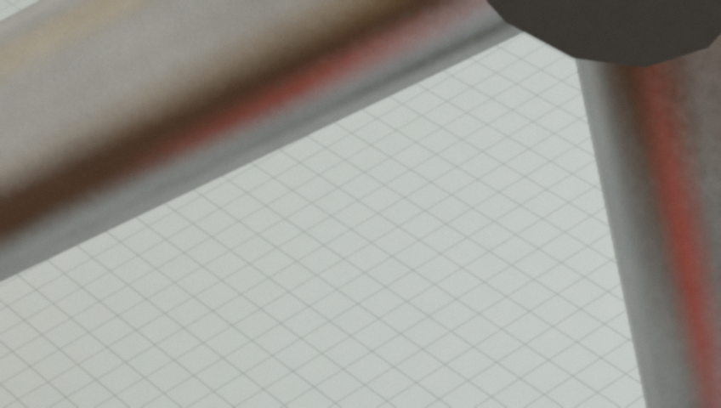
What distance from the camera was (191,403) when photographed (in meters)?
1.167

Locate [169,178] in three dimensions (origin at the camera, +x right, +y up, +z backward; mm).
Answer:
(-60, 8, -812)

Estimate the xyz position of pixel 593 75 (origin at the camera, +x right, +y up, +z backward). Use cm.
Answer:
(7.1, 3.9, -79.0)

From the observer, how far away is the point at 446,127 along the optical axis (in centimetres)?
130.9

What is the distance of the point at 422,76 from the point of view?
79.2 centimetres

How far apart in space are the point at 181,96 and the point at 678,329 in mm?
176

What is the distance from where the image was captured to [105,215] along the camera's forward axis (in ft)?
2.713

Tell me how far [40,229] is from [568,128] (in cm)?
50.7

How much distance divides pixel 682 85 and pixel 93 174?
18.5cm

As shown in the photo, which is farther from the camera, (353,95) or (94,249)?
(94,249)

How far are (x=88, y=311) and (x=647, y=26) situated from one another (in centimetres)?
54.9

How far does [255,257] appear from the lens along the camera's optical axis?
1.248m

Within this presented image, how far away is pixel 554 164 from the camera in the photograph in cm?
126.7

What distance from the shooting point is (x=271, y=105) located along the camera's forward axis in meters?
0.790

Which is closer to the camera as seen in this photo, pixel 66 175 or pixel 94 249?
pixel 66 175

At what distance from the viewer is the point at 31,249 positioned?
83.7cm

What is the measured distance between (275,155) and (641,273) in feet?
1.670

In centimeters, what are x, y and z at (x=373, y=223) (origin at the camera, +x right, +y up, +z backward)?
(0.6, -1.0, -125.3)

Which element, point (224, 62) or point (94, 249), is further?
point (94, 249)

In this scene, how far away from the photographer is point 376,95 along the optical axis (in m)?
0.796

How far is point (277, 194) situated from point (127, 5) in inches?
19.51
